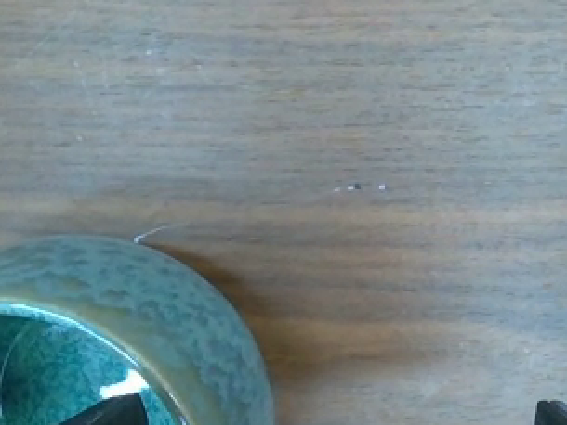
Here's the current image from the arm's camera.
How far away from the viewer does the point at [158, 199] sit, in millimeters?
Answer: 239 mm
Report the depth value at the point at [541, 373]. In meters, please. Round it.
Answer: 0.23 m
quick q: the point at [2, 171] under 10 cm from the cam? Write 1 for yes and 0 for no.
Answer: 0
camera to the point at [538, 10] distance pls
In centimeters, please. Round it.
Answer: 23 cm
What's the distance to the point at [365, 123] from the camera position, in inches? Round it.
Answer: 9 in
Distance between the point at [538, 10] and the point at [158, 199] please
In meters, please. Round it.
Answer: 0.13 m
